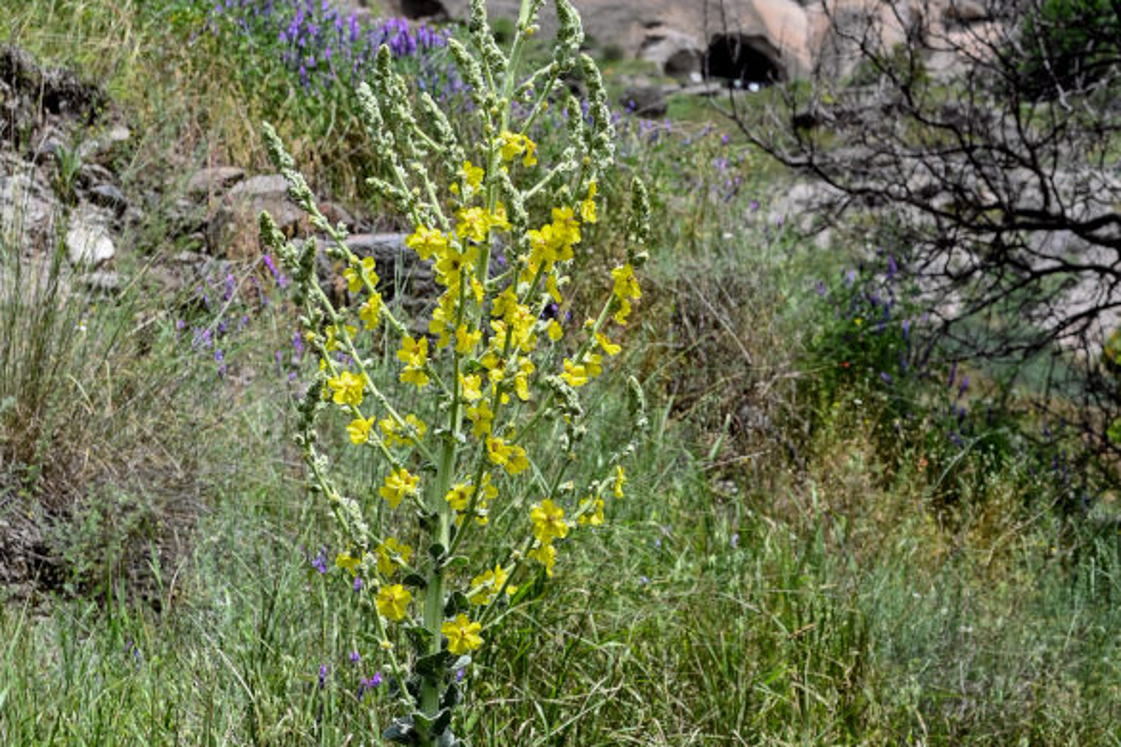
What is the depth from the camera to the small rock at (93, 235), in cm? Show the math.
Opposite edges: (89, 207), (89, 271)
Physical span across the line of sight ≈ 26.3 cm
Span in the image = 271 − 207 = 64 px
Focal length ≈ 1400 px
Distance from the camera = focal length × physical span ÷ span in the image = 1400 × 26.3 ÷ 64 = 575.3 cm
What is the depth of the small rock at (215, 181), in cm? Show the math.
Opposite edges: (186, 189), (245, 171)
Physical span across the line of sight ≈ 30.0 cm
Span in the image = √((245 − 186)² + (189 − 171)²) = 62 px
Distance from the camera = focal length × physical span ÷ span in the image = 1400 × 30.0 ÷ 62 = 677.4 cm
